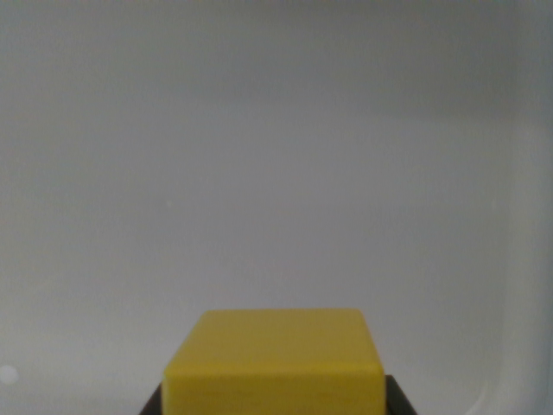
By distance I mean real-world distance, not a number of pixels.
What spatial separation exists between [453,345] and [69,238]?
0.936 feet

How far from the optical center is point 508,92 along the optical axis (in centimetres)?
35.4

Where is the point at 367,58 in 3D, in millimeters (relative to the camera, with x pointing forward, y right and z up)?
(357, 59, 104)

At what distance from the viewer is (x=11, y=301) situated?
0.393m

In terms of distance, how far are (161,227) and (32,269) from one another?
101mm

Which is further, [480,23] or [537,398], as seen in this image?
[537,398]

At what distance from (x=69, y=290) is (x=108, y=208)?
0.224 feet

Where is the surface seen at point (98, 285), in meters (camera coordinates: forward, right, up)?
(0.388, -0.132, -0.053)

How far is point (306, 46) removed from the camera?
35.8 centimetres

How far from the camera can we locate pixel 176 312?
15.24 inches

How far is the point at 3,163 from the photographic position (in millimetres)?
381

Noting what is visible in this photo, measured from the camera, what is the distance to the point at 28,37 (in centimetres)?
37.0

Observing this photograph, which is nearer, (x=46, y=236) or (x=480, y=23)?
(x=480, y=23)

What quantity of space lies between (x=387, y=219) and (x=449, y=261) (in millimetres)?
52

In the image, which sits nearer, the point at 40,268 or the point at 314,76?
the point at 314,76

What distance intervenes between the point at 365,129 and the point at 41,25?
235mm

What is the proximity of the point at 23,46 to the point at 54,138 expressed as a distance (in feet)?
0.218

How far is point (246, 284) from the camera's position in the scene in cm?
38.2

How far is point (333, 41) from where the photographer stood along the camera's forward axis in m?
0.357

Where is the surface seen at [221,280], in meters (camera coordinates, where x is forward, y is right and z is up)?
(0.383, -0.043, -0.049)

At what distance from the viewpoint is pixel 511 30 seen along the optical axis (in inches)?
13.76
